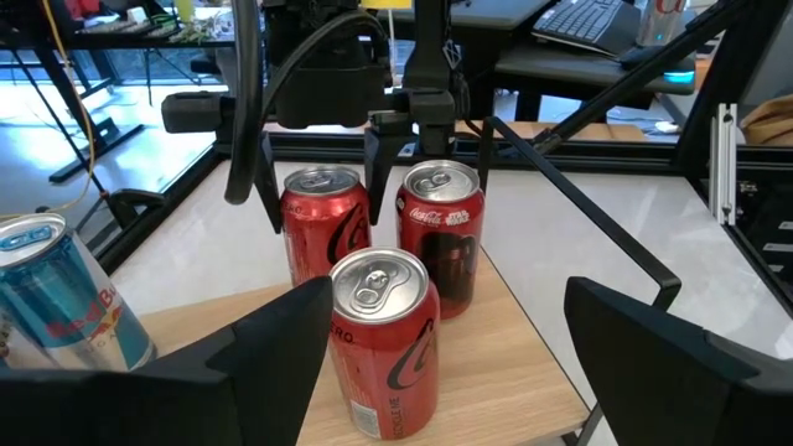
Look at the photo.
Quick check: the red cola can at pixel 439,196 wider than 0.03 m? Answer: Yes
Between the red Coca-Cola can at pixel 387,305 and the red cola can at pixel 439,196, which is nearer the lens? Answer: red Coca-Cola can
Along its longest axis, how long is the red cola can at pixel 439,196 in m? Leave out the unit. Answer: 0.108
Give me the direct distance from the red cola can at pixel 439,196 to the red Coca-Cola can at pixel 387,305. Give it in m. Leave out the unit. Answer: 0.103
